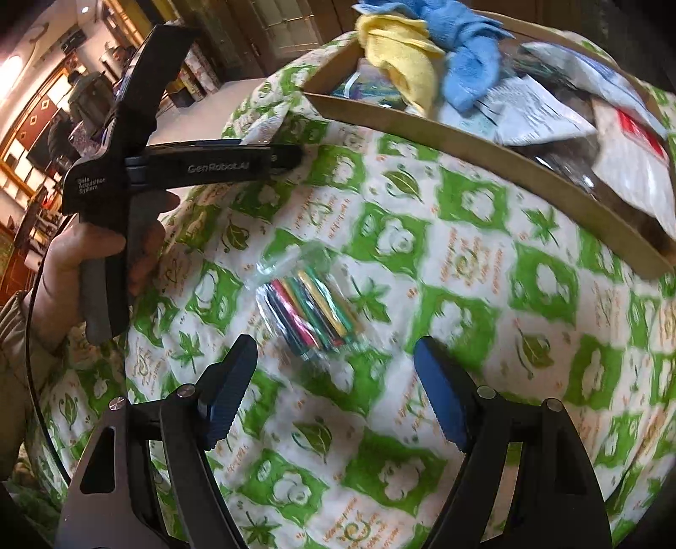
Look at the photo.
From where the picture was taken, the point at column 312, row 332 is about 132 millimeters away.
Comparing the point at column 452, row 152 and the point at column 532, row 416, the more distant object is the point at column 452, row 152.
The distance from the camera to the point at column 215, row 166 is 119 millimeters.
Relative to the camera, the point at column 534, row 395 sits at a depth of 90 millimeters.
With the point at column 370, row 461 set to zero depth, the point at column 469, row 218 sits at 29 millimeters.
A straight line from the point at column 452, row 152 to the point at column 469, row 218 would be 49 millimeters long.
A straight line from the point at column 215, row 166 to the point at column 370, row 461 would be 169 millimeters long.
